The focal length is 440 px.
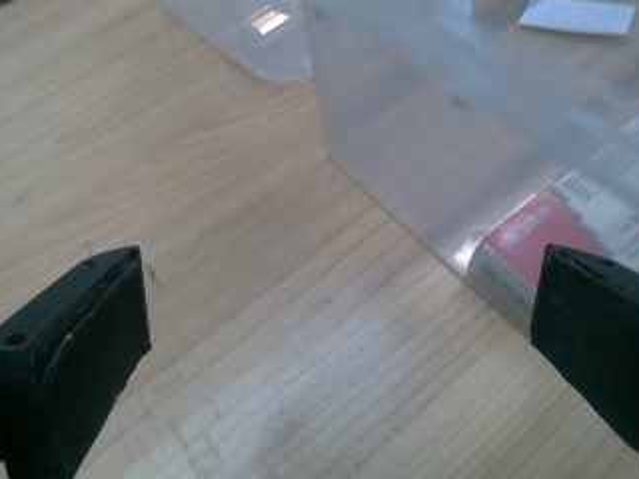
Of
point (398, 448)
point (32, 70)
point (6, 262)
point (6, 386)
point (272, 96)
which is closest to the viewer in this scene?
point (6, 386)

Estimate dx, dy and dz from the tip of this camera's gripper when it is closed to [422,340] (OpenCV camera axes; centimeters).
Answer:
(3.7, 3.1, 5.6)

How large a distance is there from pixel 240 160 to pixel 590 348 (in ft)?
0.583

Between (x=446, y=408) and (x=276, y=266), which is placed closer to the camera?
(x=446, y=408)

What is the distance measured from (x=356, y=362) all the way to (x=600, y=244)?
0.311 ft

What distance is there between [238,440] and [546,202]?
14.2 centimetres

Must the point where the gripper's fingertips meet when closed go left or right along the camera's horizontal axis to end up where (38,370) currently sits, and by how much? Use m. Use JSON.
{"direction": "left", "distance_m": 0.042}

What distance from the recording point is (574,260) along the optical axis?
86mm

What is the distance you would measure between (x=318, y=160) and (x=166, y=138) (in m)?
0.087

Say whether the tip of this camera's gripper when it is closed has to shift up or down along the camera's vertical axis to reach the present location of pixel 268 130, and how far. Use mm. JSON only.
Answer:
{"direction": "up", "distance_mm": 66}

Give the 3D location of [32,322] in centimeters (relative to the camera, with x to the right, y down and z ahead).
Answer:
(-4.4, 1.3, 6.3)

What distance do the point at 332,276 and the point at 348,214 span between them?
0.104 feet

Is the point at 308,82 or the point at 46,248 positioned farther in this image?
the point at 308,82

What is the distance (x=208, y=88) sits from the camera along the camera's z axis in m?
0.252

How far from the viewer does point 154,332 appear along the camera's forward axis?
0.591 feet

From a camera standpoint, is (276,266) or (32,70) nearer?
(276,266)

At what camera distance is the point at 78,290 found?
7.2 cm

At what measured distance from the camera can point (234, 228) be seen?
0.663ft

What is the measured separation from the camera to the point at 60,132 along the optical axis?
0.810 feet

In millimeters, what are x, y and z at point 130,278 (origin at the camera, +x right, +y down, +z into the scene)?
(-38, 8, 84)

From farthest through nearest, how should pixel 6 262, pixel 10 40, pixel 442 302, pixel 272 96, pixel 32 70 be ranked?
pixel 10 40, pixel 32 70, pixel 272 96, pixel 6 262, pixel 442 302

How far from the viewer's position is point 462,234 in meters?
0.187

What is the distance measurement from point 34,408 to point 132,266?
0.109 ft

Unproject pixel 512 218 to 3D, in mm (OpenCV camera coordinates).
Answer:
(70, -8, 162)

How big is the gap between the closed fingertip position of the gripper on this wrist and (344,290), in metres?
0.071

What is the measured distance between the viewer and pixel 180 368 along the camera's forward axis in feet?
0.563

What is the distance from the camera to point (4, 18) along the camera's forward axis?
318 mm
